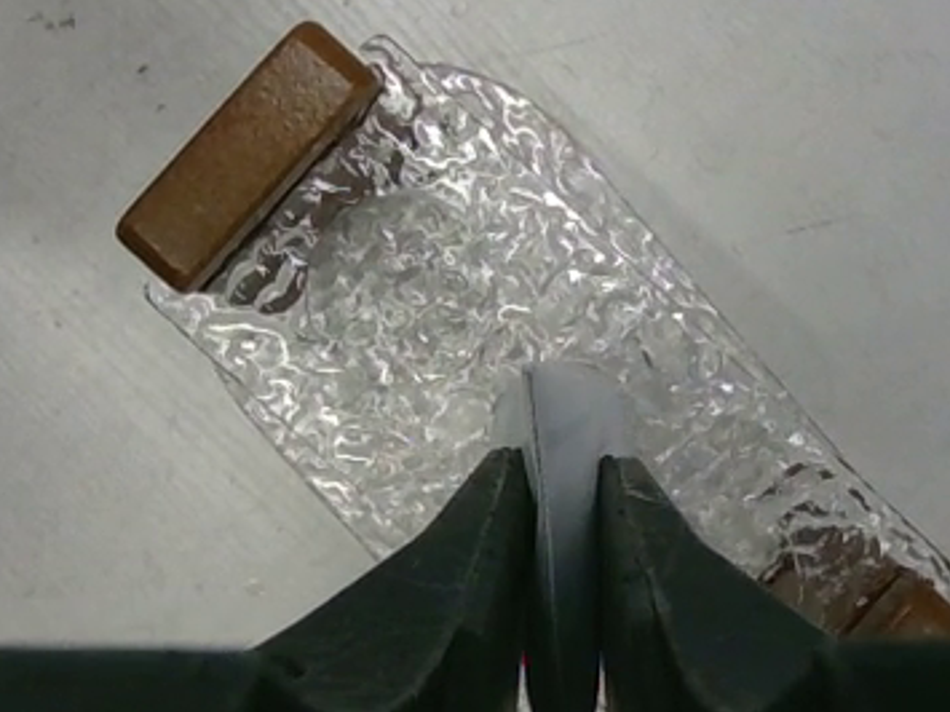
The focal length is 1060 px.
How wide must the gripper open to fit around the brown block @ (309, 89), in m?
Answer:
0.020 meters
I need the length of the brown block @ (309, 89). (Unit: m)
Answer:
0.058 meters
